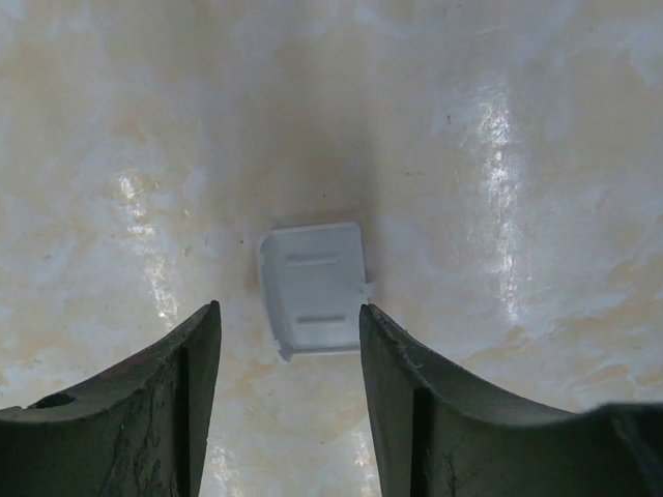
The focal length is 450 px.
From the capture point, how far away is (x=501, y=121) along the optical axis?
0.140 m

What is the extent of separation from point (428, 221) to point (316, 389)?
0.078m

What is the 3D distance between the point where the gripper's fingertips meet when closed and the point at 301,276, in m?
0.016

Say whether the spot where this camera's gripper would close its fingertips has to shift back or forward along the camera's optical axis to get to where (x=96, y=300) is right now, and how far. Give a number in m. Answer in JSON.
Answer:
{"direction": "forward", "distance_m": 0.020}

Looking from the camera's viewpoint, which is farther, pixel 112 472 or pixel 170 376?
pixel 170 376

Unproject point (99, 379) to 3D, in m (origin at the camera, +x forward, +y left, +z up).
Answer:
(0.083, 0.045, -0.025)

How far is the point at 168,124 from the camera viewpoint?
14.5 cm

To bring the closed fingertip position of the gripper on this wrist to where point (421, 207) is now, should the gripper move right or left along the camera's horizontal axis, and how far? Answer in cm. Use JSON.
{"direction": "right", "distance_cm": 4.3}

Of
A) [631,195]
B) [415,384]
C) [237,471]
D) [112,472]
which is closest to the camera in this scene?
[112,472]

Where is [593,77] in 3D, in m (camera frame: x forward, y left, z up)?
(0.134, -0.076, 0.050)

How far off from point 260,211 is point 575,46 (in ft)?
0.349

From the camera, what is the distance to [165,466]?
0.270 feet

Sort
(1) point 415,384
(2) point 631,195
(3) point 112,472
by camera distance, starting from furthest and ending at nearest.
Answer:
(2) point 631,195 > (1) point 415,384 > (3) point 112,472

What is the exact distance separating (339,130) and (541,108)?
61 millimetres

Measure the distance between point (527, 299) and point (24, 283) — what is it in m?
0.189

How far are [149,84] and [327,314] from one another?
3.89 inches

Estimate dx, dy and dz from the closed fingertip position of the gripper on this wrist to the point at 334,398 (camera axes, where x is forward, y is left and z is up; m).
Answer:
(0.027, -0.015, -0.037)

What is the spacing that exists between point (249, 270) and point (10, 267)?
0.314 ft

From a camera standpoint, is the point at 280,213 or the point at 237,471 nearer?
the point at 280,213

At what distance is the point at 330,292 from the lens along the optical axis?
161mm

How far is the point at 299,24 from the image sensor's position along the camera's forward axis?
0.440ft

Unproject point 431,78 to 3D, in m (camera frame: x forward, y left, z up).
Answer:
(0.137, -0.030, 0.051)

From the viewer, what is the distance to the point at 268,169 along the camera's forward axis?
148 millimetres

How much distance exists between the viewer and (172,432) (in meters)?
0.087

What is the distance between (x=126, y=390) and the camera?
0.075 meters

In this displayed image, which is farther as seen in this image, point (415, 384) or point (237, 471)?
point (237, 471)

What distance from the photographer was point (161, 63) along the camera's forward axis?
0.139m
